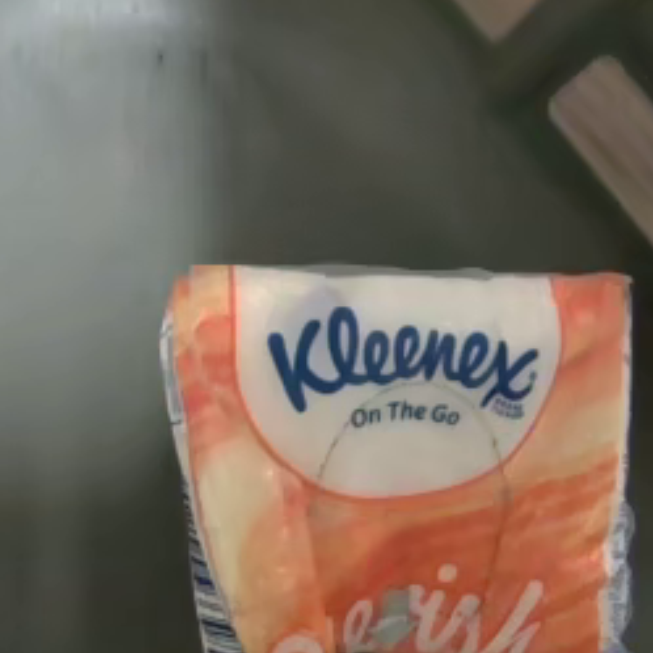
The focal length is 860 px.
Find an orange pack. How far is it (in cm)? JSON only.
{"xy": [397, 402], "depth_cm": 8.2}
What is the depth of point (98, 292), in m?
0.11
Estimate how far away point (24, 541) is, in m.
0.10
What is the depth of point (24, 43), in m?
0.11
